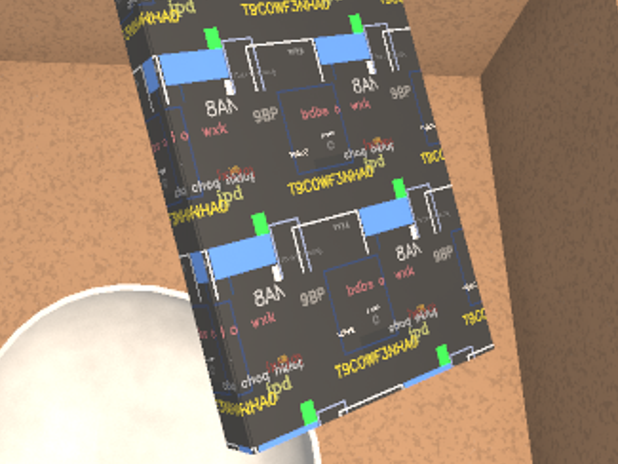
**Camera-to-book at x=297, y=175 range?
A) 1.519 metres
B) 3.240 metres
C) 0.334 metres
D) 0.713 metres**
C

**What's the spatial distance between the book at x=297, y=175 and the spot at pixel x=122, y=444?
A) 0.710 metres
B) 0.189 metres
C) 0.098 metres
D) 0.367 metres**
B

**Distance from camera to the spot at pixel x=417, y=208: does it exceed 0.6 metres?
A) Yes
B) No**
B

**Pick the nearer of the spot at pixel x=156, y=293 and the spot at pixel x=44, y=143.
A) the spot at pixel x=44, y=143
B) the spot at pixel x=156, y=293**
B

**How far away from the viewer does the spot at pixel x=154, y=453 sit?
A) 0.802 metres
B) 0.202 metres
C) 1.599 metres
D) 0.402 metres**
D

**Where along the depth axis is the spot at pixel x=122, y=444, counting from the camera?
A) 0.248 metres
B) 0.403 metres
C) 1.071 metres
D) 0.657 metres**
B

